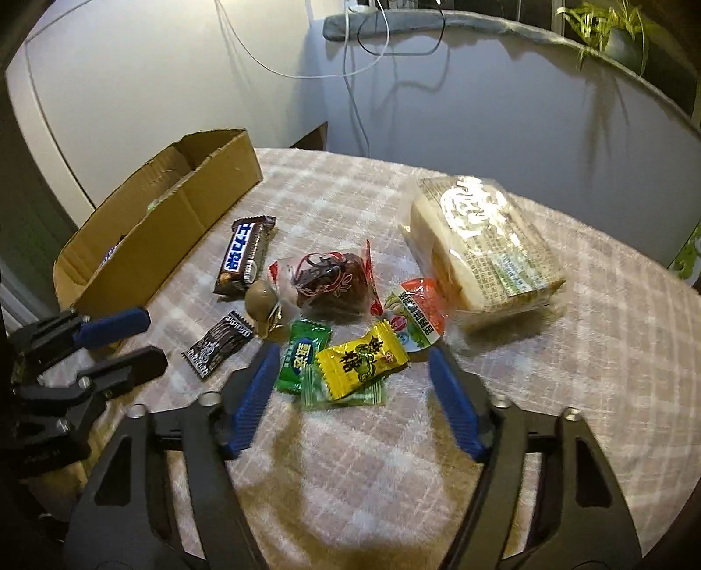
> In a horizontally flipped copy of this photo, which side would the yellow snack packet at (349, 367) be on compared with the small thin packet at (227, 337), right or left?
left
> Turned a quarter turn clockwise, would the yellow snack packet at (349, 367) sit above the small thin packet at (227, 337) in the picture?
no
